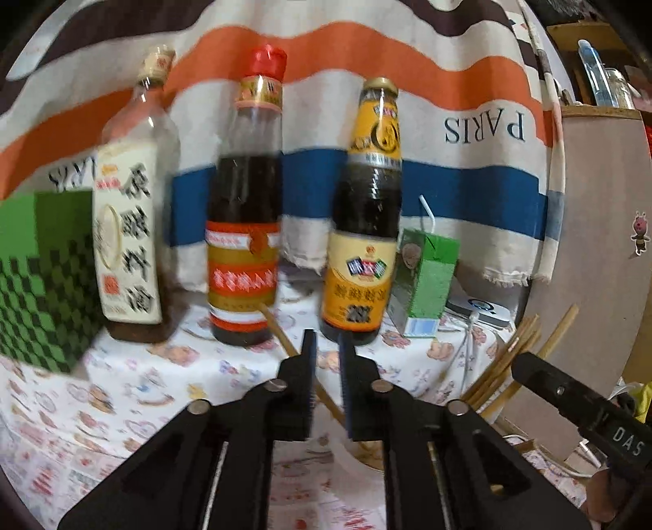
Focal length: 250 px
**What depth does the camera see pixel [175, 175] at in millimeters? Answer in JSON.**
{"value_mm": 172}

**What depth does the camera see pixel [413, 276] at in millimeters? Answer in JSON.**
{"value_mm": 241}

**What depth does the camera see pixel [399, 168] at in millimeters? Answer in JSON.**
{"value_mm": 191}

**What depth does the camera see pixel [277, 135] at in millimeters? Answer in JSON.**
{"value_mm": 180}

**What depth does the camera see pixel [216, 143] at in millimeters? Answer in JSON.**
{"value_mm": 172}

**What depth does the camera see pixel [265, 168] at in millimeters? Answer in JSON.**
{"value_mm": 176}

